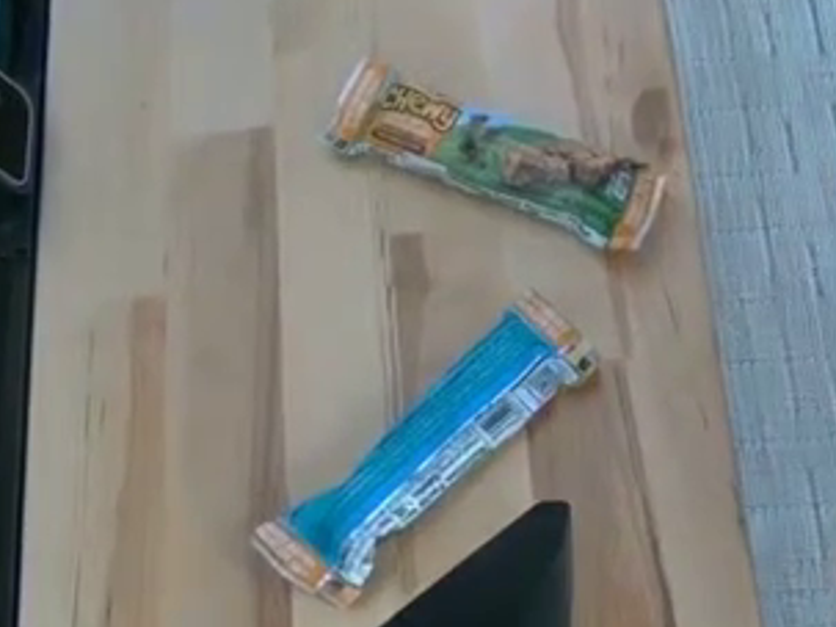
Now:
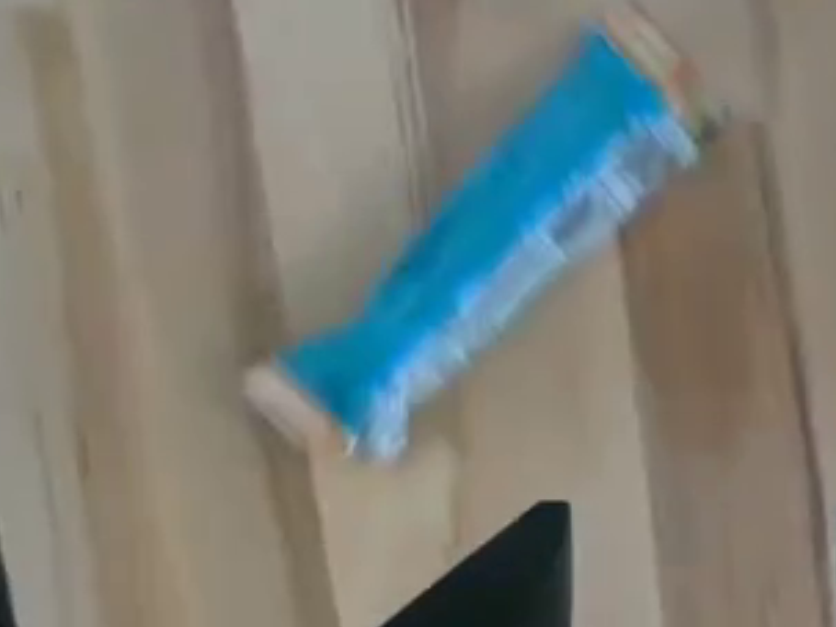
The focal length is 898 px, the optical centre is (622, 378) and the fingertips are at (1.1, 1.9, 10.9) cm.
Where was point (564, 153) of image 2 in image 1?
[492, 373]
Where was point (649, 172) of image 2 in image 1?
[547, 388]
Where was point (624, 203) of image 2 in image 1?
[530, 407]
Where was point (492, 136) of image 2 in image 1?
[444, 368]
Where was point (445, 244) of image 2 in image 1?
[411, 429]
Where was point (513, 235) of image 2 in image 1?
[457, 422]
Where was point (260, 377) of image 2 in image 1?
[266, 529]
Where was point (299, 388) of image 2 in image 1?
[294, 533]
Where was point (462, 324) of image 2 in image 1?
[419, 481]
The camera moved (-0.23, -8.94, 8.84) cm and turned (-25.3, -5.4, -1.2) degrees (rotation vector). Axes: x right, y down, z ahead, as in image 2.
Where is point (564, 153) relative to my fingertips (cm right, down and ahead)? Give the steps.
Match in image 1: (492, 373)
Lens distortion: small
Corrected for the turn = (492, 373) rotated by (25.3, 5.4, 1.2) degrees = (574, -53)
Shift in y = -53 - 153 = -206 px
Pixels from centre = -53 - 378 = -431 px
Depth = (focal length × move down - pixels from centre × move ahead) / shift = (898 × (-8.94) - (-431) × 8.84) / (-206) = (-8028.12 - (-3810.04)) / (-206) = -4218.08 / (-206) = 20.5 cm
Right of the camera = (x - centre x) × depth / focal length = (564 - 622) × 20.5 / 898 = -1.3 cm
Down from the camera = (y - centre y) × depth / focal length = (153 - 378) × 20.5 / 898 = -5.1 cm
Offset = (right, down, depth) - fingertips = (-1.3, -5.1, 20.5) - (1.1, 1.9, 10.9) = (-2.4, -7.0, 9.6) cm
Between the fingers? no
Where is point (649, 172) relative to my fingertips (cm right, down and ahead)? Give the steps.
Match in image 1: (547, 388)
Lens distortion: small
Corrected for the turn = (547, 388) rotated by (25.3, 5.4, 1.2) degrees = (634, -35)
Shift in y = -35 - 172 = -207 px
Pixels from centre = -35 - 378 = -413 px
Depth = (focal length × move down - pixels from centre × move ahead) / shift = (898 × (-8.94) - (-413) × 8.84) / (-207) = (-8028.12 - (-3650.92)) / (-207) = -4377.2 / (-207) = 21.1 cm
Right of the camera = (x - centre x) × depth / focal length = (649 - 622) × 21.1 / 898 = 0.6 cm
Down from the camera = (y - centre y) × depth / focal length = (172 - 378) × 21.1 / 898 = -4.8 cm
Offset = (right, down, depth) - fingertips = (0.6, -4.8, 21.1) - (1.1, 1.9, 10.9) = (-0.5, -6.7, 10.2) cm
Between the fingers? no
